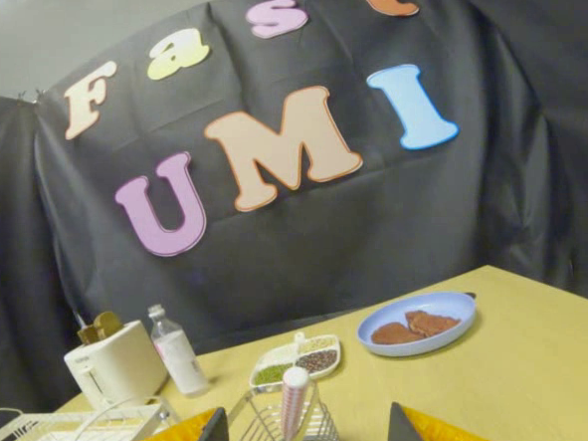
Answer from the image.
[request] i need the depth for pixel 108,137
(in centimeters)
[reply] 90.4 centimeters.
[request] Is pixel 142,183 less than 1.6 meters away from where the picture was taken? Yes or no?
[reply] Yes.
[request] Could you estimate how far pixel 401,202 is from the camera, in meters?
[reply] 0.790 meters.
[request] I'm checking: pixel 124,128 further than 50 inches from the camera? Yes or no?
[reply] No.
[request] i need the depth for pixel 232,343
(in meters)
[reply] 0.860 meters.
